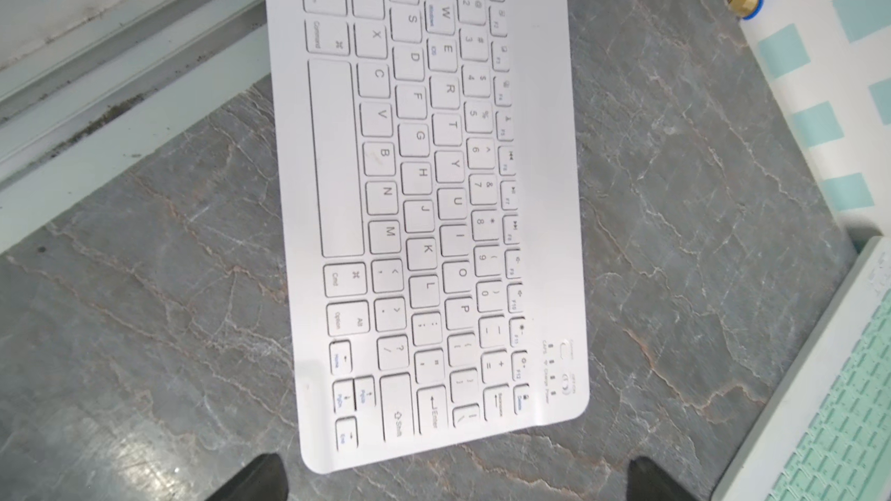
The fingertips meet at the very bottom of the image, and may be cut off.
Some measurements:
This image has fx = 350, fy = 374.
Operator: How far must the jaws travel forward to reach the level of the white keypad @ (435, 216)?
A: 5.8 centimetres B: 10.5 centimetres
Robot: B
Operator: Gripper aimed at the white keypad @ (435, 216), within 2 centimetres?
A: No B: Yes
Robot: A
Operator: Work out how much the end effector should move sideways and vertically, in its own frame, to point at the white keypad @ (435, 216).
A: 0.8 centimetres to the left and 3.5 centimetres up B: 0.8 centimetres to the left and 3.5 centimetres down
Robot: A
